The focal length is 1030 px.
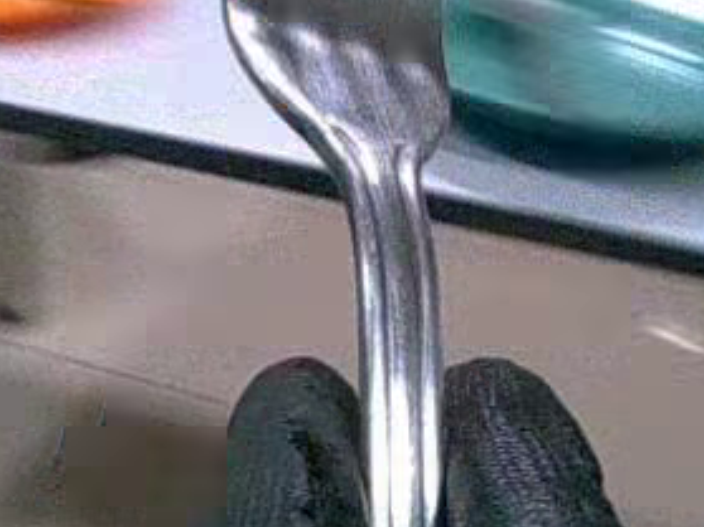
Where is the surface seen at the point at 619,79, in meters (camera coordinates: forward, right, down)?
(0.494, 0.127, -0.087)

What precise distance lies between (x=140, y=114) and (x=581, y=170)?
189 mm

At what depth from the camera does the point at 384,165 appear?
0.372 ft

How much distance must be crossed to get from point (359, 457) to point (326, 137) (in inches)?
1.79

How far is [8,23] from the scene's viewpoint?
20.49 inches

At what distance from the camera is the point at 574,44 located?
52.5 centimetres

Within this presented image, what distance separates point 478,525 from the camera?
0.235 ft

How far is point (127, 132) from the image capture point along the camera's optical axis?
0.43m

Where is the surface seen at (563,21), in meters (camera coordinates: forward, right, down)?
(0.539, 0.110, -0.125)

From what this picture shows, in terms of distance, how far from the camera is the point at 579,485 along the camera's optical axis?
7.5 cm

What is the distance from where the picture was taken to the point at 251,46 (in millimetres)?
122

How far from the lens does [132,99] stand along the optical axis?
0.46 m

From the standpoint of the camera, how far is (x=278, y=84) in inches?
4.73

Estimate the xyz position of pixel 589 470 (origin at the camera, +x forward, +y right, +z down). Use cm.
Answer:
(7.8, 1.8, 1.6)

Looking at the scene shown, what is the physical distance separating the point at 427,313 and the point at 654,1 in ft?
1.64

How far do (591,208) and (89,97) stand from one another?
228 millimetres
